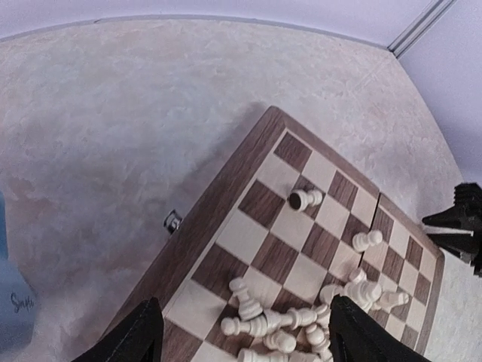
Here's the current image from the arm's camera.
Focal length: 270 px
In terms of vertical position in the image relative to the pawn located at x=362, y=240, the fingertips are further down.
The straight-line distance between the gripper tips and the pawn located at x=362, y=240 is 16.4 cm.
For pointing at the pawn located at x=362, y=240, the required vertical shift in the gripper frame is down.
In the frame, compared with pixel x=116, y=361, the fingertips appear higher.
